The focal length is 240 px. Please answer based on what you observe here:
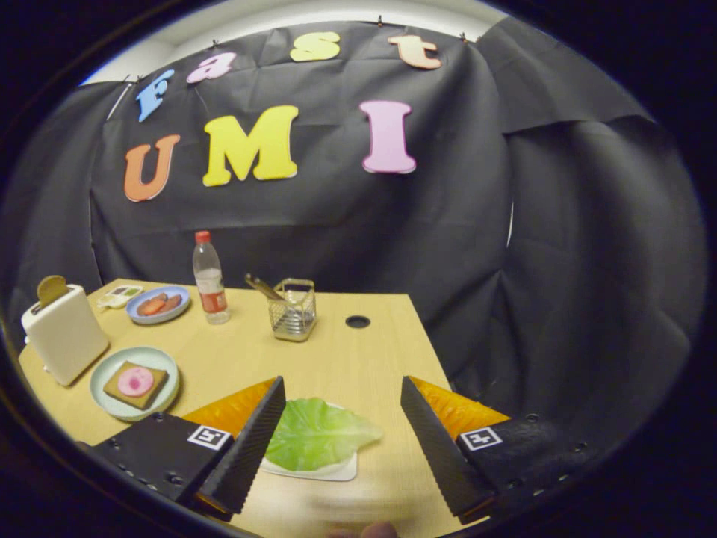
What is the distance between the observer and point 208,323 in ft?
1.54

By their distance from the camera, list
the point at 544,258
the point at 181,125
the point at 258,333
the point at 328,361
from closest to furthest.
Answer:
the point at 328,361 < the point at 258,333 < the point at 544,258 < the point at 181,125

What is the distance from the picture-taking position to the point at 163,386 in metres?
0.23

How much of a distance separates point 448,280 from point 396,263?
7.92 inches

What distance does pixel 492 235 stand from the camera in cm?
72.0

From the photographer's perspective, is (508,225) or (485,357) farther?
(485,357)

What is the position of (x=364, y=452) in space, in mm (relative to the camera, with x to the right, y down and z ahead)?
(11, 247, 201)

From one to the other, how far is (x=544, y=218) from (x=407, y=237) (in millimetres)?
455

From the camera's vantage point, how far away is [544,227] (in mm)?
513

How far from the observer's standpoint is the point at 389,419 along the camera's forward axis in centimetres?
25.5

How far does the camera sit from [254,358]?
1.233 feet

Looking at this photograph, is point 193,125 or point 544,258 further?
point 193,125

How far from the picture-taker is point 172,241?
0.72m

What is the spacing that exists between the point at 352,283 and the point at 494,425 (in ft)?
2.49

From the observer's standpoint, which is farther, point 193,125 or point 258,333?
point 193,125

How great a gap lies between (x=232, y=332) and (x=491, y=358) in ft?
2.72

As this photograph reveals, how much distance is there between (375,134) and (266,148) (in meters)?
0.36

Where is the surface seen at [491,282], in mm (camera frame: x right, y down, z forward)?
(478, 54, 767)

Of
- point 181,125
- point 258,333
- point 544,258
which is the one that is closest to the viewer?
point 258,333

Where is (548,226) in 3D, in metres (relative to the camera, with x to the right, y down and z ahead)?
(0.527, -0.137, 0.497)

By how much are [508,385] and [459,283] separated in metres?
0.46

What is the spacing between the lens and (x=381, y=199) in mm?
727

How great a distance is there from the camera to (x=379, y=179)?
703 millimetres
